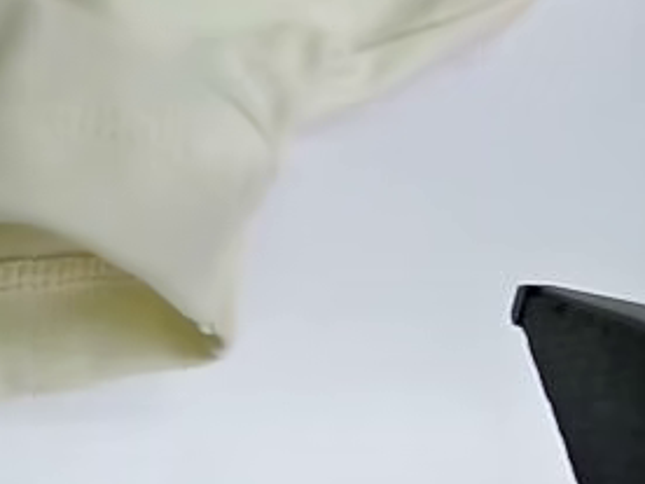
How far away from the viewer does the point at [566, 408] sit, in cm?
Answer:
Roughly 10 centimeters.
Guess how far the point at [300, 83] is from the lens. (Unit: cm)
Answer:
That's 16 centimeters.
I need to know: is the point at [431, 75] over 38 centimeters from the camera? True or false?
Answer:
False.
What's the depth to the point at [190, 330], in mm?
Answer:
I'd estimate 112 millimeters.
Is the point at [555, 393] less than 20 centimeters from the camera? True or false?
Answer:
True.
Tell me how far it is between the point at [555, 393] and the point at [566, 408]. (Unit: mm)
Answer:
Estimated: 3 millimeters.
